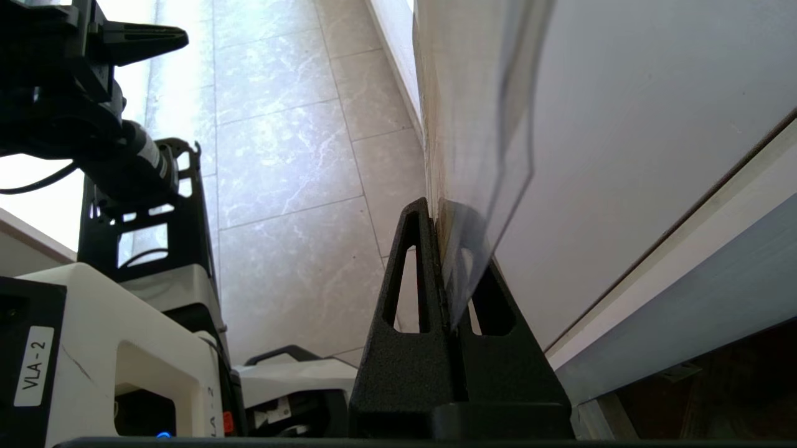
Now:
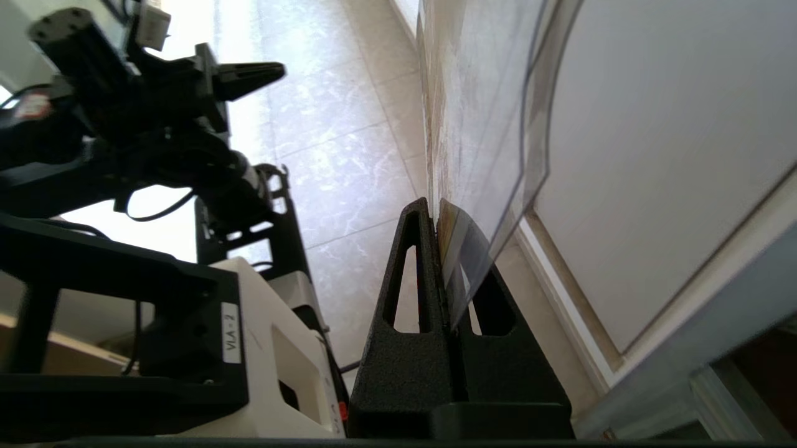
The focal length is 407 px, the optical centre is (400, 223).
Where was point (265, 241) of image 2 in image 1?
[163, 226]
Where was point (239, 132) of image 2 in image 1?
[177, 92]
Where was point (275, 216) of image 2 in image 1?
[178, 199]
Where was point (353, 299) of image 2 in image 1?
[284, 282]
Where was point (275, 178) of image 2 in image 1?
[184, 155]
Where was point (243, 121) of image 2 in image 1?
[180, 81]
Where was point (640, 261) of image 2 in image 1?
[562, 270]
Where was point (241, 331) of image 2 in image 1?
[52, 363]
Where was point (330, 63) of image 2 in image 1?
[284, 29]
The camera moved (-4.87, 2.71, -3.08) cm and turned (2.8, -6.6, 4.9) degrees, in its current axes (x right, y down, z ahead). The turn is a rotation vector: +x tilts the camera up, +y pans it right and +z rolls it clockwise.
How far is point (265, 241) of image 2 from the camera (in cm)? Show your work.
Match in image 1: (163, 226)
Lens distortion: small
Corrected for the turn = (163, 226) rotated by (-2.8, 6.6, -4.9) degrees = (223, 262)
Shift in x = 223 - 265 = -42 px
Pixels from centre = 223 - 400 = -177 px
Depth = (focal length * move right - pixels from centre * move ahead) / shift = (407 * (-4.87) - (-177) * (-3.08)) / (-42) = (-1982.09 - 545.16) / (-42) = -2527.25 / (-42) = 60.2 cm
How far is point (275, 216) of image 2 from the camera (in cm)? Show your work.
Match in image 1: (178, 199)
Lens distortion: small
Corrected for the turn = (178, 199) rotated by (-2.8, 6.6, -4.9) degrees = (235, 236)
Shift in x = 235 - 275 = -40 px
Pixels from centre = 235 - 400 = -165 px
Depth = (focal length * move right - pixels from centre * move ahead) / shift = (407 * (-4.87) - (-165) * (-3.08)) / (-40) = (-1982.09 - 508.2) / (-40) = -2490.29 / (-40) = 62.3 cm
